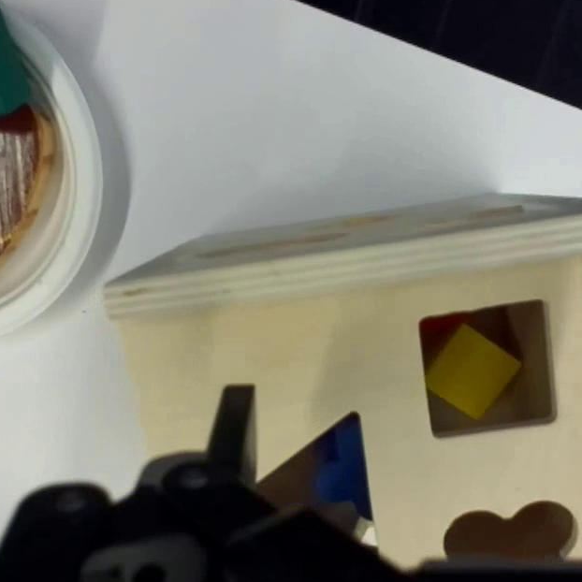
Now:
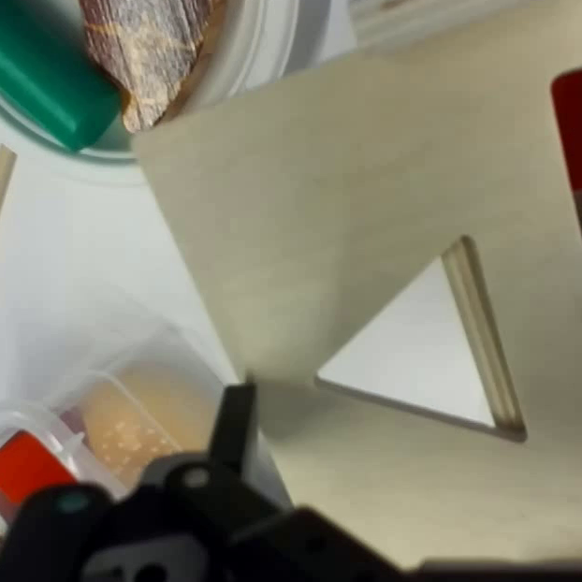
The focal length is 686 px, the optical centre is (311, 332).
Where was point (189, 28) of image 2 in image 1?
[0, 227]
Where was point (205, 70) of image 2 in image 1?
[6, 260]
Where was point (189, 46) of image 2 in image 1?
out of view
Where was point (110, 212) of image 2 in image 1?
out of view
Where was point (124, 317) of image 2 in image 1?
out of view
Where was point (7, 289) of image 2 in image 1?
out of view
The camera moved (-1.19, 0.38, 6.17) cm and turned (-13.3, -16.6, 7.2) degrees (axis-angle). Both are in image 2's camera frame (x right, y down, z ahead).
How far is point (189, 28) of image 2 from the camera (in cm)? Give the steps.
Match in image 1: (0, 227)
Lens distortion: small
With the camera's turn undone = (0, 227) rotated by (13.3, 16.6, -7.2) degrees = (187, 99)
Parallax in y = 99 - 28 = 71 px
Pixels from centre = 99 - 332 = -233 px
Depth = (focal length * move down - pixels from centre * move ahead) / parallax = (686 * 0.38 - (-233) * 6.17) / 71 = (260.68 - (-1437.61)) / 71 = 1698.29 / 71 = 23.9 cm
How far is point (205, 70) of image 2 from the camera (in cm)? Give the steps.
Match in image 1: (6, 260)
Lens distortion: small
With the camera's turn undone = (6, 260) rotated by (13.3, 16.6, -7.2) degrees = (198, 131)
Parallax in y = 131 - 70 = 61 px
Pixels from centre = 131 - 332 = -201 px
Depth = (focal length * move down - pixels from centre * move ahead) / parallax = (686 * 0.38 - (-201) * 6.17) / 61 = (260.68 - (-1240.17)) / 61 = 1500.85 / 61 = 24.6 cm
